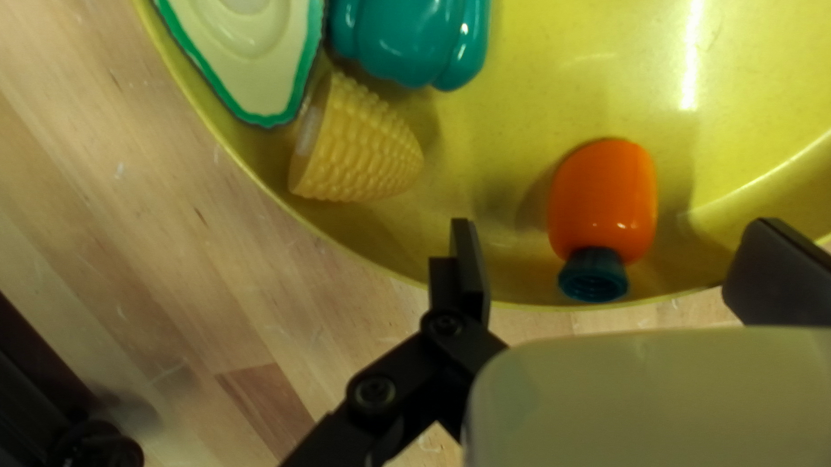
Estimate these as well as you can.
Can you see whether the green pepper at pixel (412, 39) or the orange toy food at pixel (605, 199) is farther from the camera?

The orange toy food.

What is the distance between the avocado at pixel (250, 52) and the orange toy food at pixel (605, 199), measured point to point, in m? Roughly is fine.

0.11 metres.

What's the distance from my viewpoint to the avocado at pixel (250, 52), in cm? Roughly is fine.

13 centimetres.

